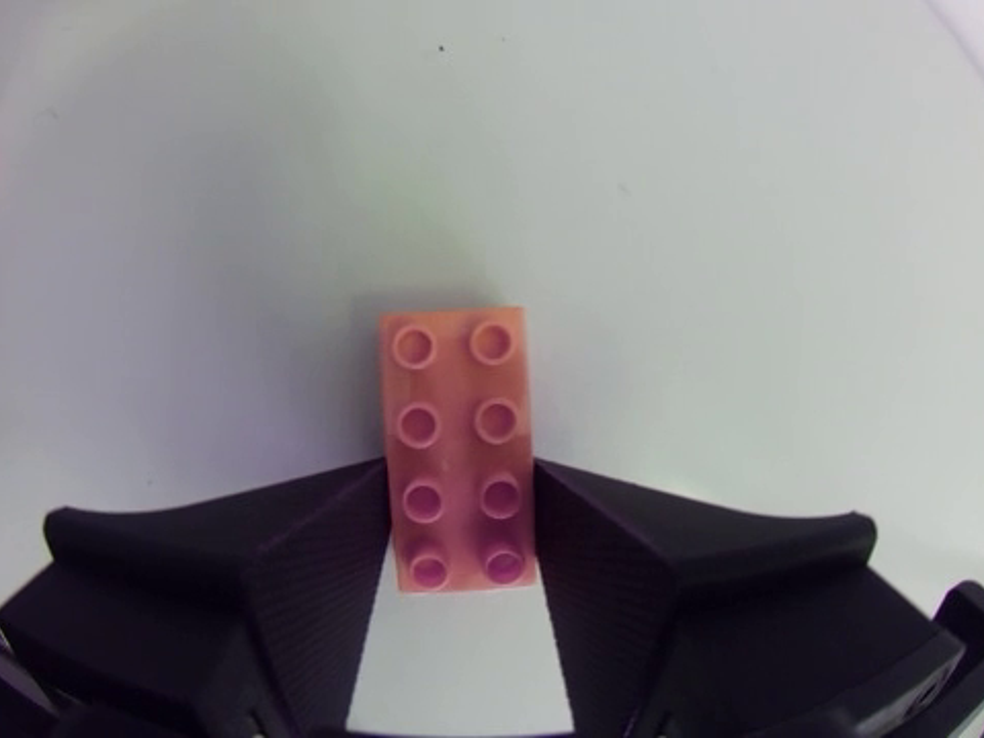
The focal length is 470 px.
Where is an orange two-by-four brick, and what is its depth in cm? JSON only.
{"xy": [460, 452], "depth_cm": 9.3}
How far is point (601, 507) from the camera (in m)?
0.06
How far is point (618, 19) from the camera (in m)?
0.13
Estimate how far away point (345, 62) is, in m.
0.12
